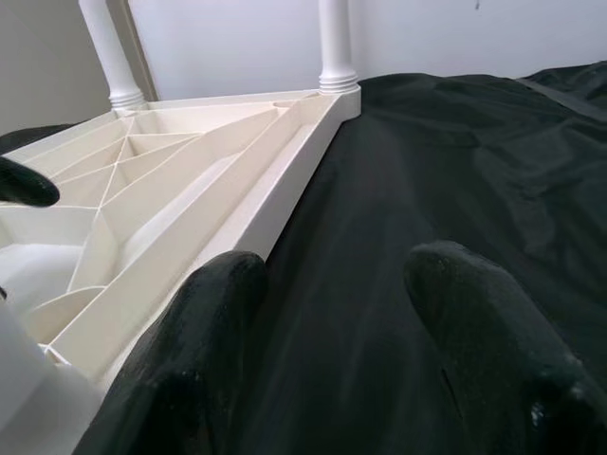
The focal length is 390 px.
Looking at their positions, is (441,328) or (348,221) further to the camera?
(348,221)

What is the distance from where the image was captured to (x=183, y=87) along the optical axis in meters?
0.637

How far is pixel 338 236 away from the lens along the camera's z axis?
0.792ft

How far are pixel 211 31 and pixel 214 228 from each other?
0.463 metres

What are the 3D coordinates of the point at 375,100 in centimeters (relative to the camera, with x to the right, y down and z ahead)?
(9.4, -15.8, 50.0)

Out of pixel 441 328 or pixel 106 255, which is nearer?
pixel 441 328

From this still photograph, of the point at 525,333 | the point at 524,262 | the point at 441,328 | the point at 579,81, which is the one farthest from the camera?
the point at 579,81

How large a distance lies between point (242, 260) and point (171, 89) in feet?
2.084

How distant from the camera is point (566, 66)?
48.3cm

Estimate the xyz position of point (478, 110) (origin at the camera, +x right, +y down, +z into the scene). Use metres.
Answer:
(0.186, -0.118, 0.405)

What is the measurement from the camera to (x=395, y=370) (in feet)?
0.508

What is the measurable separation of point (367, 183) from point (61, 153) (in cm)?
33.5

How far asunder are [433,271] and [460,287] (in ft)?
0.037

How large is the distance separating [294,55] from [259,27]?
0.213 feet

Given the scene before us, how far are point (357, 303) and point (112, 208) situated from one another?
17.9 centimetres

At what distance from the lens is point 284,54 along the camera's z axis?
22.43 inches

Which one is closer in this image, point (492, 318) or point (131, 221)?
point (492, 318)

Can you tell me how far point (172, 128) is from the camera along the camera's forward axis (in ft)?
1.674

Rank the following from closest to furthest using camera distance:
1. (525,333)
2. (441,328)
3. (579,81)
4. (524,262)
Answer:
(525,333)
(441,328)
(524,262)
(579,81)

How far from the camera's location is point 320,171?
0.334 m

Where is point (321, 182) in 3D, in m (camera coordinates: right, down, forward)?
(0.015, -0.032, 0.314)

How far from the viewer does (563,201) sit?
243 mm

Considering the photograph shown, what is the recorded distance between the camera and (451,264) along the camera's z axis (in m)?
0.081
